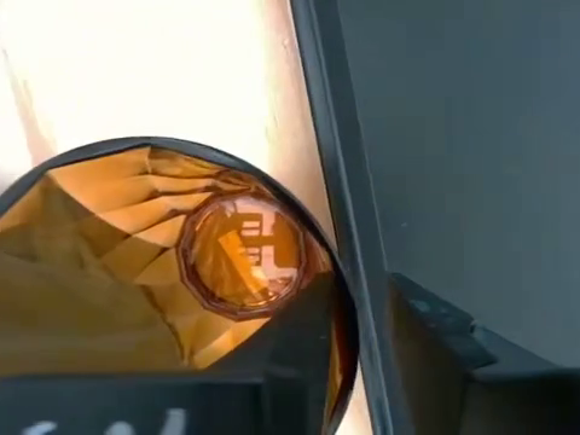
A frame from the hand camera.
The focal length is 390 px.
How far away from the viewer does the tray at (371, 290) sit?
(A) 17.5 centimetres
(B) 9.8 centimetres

(A)

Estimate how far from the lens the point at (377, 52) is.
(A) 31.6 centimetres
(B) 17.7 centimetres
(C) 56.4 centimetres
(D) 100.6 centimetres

(B)

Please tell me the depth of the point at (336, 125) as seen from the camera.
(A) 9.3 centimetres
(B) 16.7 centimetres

(B)

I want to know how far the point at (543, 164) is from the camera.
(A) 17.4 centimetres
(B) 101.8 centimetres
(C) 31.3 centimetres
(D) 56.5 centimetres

(A)

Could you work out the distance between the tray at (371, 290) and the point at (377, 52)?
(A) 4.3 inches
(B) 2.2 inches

(A)

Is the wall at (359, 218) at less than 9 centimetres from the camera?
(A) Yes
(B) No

(B)

